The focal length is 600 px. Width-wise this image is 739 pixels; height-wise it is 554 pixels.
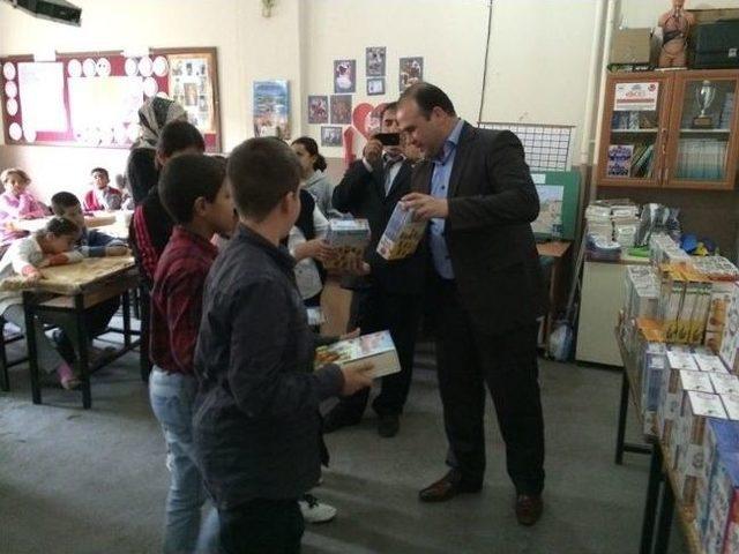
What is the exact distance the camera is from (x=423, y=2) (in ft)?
14.7

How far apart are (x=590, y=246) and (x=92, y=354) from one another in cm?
312

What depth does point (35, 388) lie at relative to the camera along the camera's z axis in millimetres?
3211

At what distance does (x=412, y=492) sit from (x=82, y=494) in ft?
4.32

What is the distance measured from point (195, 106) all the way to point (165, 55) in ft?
1.75

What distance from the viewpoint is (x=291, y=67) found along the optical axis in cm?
486

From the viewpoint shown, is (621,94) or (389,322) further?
(621,94)

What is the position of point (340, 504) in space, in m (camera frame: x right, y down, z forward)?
(-0.11, 0.88, 2.32)

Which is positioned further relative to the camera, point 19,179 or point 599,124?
point 19,179

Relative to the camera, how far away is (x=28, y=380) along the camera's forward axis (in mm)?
3535

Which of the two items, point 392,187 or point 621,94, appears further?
point 621,94

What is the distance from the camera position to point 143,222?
206 centimetres

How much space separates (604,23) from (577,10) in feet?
0.67

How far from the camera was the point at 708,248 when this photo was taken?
12.7 ft

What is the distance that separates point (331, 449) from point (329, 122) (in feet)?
9.90

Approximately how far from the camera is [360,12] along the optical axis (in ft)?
15.3

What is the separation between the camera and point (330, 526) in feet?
7.18

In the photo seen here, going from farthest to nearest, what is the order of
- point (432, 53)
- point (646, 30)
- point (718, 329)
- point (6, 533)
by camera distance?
point (432, 53)
point (646, 30)
point (6, 533)
point (718, 329)

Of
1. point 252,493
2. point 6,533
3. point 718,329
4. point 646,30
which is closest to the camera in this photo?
point 252,493

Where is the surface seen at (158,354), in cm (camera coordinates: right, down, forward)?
(-54, 20, 155)

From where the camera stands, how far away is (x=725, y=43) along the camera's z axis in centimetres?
352

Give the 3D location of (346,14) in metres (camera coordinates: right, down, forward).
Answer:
(-0.18, -2.05, 4.70)

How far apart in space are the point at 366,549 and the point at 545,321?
2261 mm
